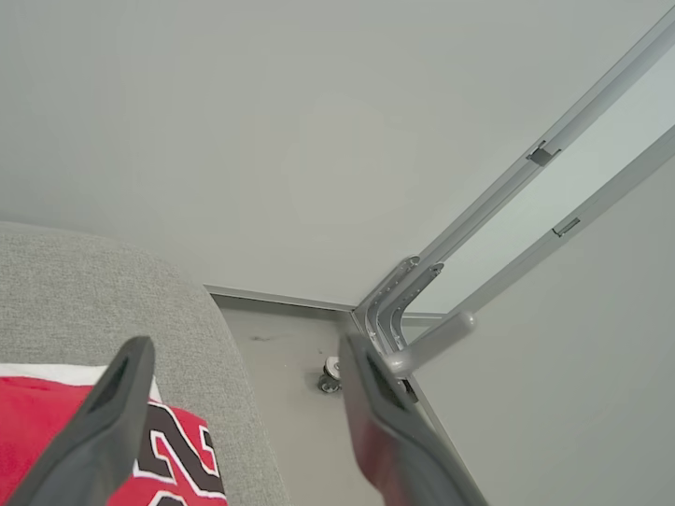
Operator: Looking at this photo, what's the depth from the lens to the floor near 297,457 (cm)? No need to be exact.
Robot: 75 cm
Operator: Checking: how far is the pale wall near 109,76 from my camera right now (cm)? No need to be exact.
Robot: 43 cm
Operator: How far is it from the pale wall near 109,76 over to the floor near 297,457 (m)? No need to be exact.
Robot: 0.63 m
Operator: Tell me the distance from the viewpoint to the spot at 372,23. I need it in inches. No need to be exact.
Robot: 20 in
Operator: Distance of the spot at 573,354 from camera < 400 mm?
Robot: no
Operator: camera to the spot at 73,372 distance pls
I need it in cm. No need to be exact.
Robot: 21 cm
